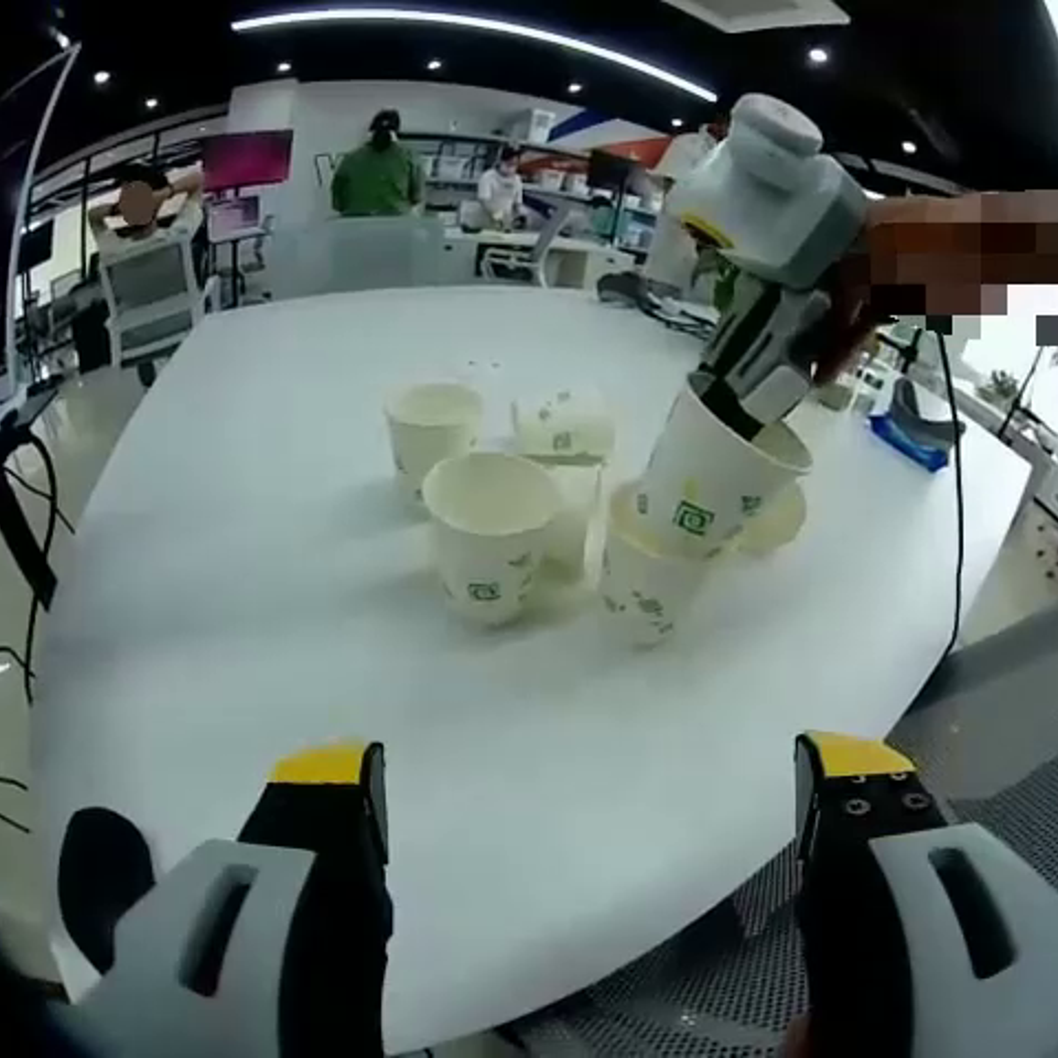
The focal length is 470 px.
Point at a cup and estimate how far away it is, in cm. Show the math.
Position in the image: (494, 501)
Opposite edges: (452, 606), (506, 455)
Size in pixels = sqrt((506 - 452)**2 + (606 - 455)**2) = 160 px
Real size ~ 9.2 cm
Depth = focal length * real size / size in pixels = 470 * 9.2 / 160 = 27.0 cm
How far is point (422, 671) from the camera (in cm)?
23.7
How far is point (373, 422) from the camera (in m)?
0.43
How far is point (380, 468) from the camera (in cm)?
37.2
